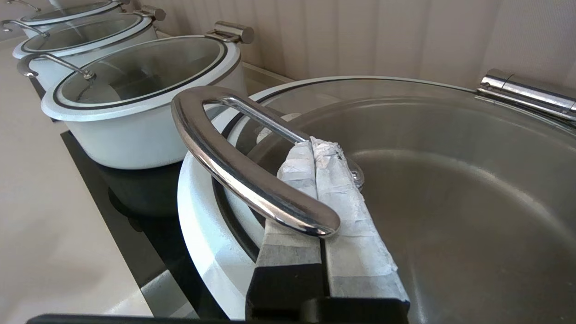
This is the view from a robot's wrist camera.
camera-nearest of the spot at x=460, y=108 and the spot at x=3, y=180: The spot at x=460, y=108
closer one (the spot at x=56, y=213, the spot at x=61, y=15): The spot at x=56, y=213
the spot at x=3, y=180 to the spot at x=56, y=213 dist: 18 centimeters
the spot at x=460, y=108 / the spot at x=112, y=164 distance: 51 centimeters
